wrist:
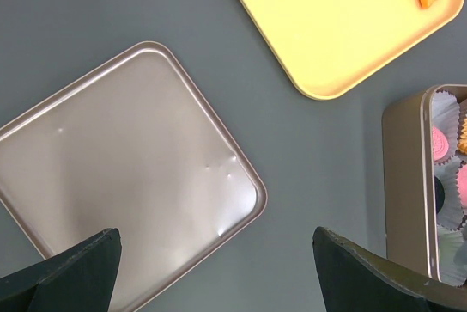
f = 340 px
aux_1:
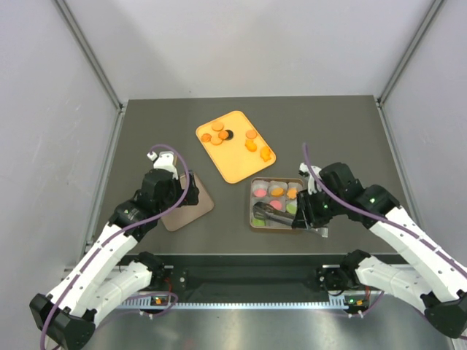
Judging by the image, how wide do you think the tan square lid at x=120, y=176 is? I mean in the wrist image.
19.4 centimetres
